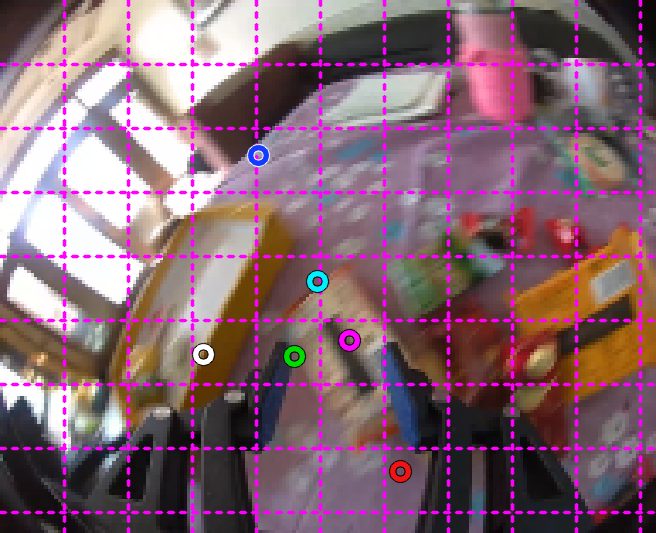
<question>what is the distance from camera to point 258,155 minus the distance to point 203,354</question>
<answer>Subtracting the depth of point 203,354 from that of point 258,155 gives 22.6 centimeters.</answer>
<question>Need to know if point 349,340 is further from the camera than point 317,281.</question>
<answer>No.</answer>
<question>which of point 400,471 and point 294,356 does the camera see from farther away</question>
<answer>Checking point 400,471 against point 294,356, the farther from the camera turns out to be point 294,356.</answer>
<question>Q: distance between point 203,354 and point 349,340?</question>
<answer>The straight-line distance between point 203,354 and point 349,340 is 12.7 centimeters.</answer>
